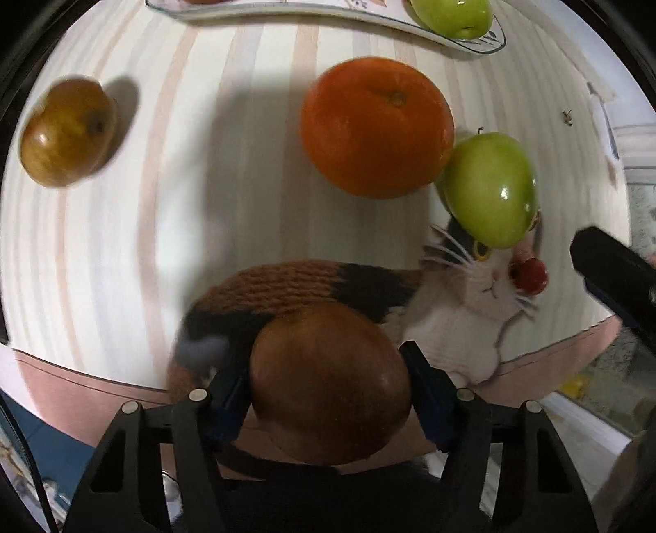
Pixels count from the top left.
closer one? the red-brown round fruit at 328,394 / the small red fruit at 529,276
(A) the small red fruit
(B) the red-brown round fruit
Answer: B
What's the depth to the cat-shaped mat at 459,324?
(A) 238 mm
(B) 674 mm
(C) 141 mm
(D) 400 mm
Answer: C
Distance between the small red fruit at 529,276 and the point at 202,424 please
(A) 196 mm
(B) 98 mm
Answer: A
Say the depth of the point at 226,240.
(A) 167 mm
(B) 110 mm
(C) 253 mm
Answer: B
